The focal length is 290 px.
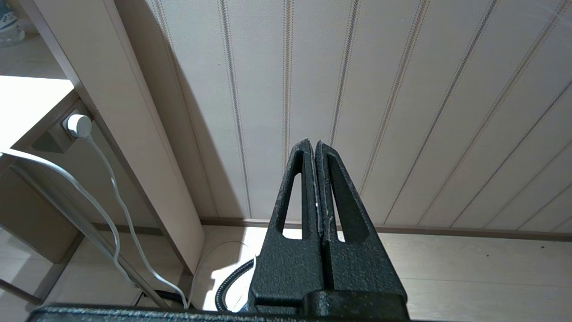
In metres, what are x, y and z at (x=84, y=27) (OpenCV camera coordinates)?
(-0.294, -0.196, 0.411)

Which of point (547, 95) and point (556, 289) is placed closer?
point (547, 95)

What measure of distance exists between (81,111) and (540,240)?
4.500ft

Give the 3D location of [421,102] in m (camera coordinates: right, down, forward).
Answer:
(0.296, -0.133, 0.633)

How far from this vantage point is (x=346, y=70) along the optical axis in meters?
0.59

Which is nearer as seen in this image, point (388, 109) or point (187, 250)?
point (388, 109)

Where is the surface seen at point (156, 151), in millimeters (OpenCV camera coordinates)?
(-296, -25, 649)

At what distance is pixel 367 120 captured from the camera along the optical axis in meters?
0.68

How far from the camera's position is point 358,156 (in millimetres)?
766

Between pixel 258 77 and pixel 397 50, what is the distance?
28.1 cm

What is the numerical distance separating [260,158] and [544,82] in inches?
25.87

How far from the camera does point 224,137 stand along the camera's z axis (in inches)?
28.77

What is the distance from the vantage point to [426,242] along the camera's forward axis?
1.00 metres

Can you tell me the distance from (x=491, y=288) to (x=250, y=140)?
2.875ft

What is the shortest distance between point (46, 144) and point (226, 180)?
0.51 metres

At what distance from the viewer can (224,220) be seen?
1.03 meters

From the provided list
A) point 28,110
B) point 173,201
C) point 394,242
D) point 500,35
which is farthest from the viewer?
point 394,242

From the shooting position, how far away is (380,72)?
1.927ft

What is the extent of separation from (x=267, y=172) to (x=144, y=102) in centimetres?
36.9

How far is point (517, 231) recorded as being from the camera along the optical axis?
1004mm

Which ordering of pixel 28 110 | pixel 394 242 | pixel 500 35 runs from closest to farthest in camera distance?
pixel 28 110 < pixel 500 35 < pixel 394 242

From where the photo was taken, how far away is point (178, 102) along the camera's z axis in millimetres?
655

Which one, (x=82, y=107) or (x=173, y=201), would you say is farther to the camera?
(x=173, y=201)
